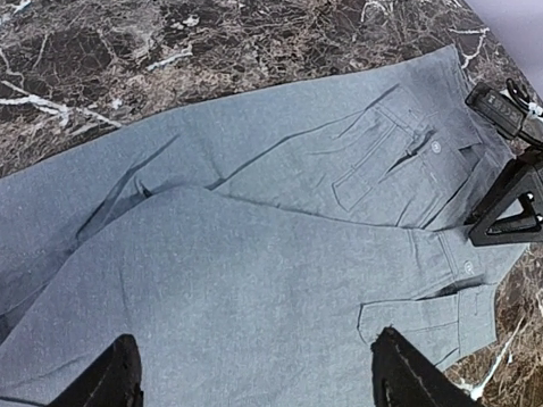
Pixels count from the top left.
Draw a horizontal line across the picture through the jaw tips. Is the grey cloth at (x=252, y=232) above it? yes
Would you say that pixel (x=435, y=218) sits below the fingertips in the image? no
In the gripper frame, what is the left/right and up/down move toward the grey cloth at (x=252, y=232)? left: 0.1 cm; down: 6.8 cm
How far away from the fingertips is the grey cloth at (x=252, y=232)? about 16.1 cm
